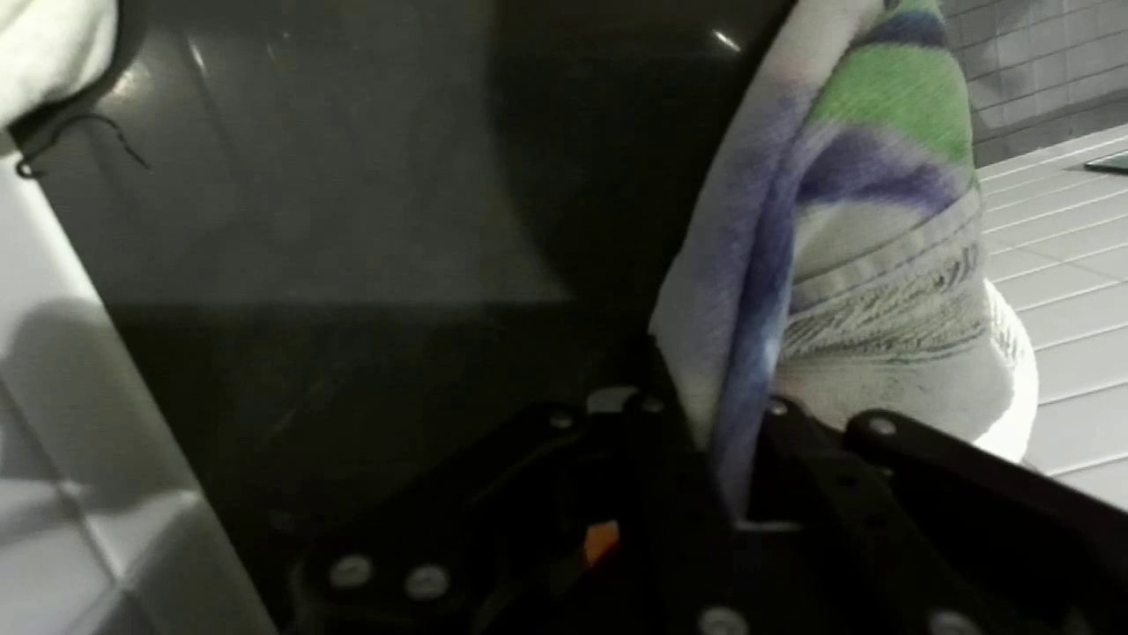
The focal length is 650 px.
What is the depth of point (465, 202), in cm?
16.5
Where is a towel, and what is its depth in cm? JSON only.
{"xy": [832, 307], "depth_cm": 14.3}
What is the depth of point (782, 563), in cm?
8.9
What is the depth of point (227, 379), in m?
0.180
